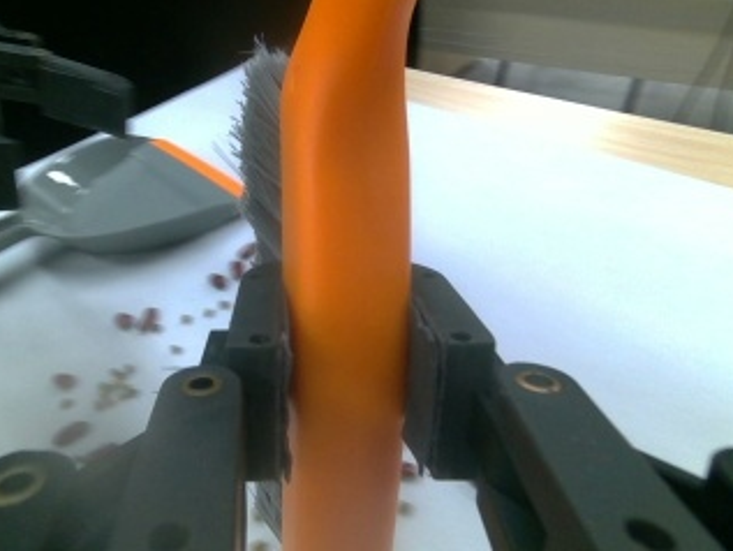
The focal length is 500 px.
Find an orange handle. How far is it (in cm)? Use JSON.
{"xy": [343, 105], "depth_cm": 7.8}
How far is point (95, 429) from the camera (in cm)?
25.1
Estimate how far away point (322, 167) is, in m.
0.082
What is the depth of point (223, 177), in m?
0.405
